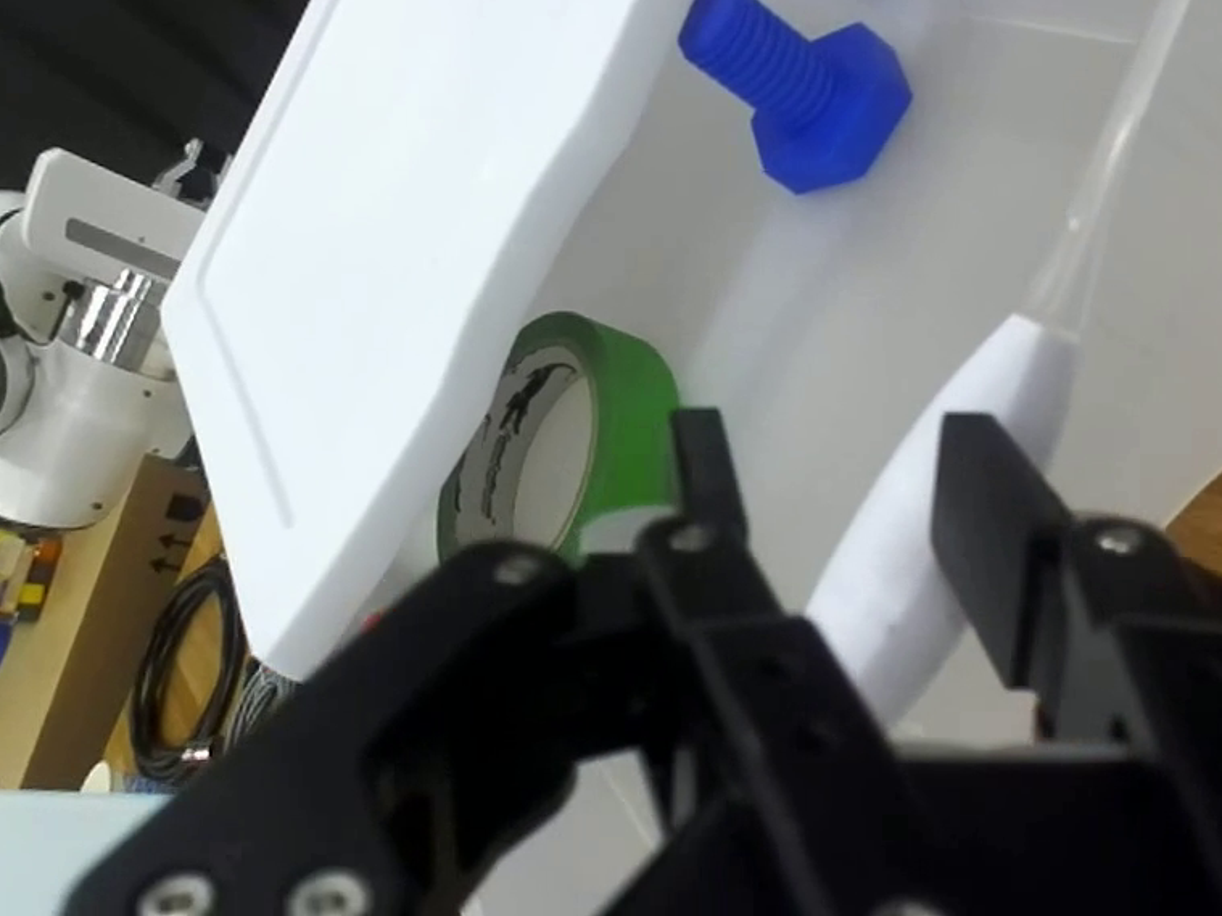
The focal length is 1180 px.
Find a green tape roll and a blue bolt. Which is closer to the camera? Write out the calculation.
Green tape roll: at (570, 351), depth: about 37.9 cm
Blue bolt: at (821, 86), depth: about 33.8 cm
Compare the depths: 33.8 < 37.9
Closer to the camera: blue bolt
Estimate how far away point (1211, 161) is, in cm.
21.2
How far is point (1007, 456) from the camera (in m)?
0.15
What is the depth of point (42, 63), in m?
1.95
